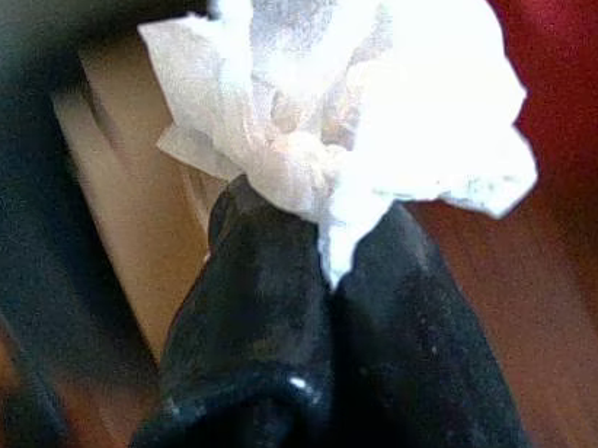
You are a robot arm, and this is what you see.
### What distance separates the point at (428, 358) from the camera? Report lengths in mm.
56 mm.

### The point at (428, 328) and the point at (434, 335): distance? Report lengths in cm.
0.1 cm.

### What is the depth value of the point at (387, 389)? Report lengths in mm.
55 mm.

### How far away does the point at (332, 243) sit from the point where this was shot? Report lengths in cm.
6.2 cm.

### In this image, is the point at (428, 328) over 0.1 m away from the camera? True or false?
False.

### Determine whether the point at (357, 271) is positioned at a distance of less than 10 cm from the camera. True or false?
True.

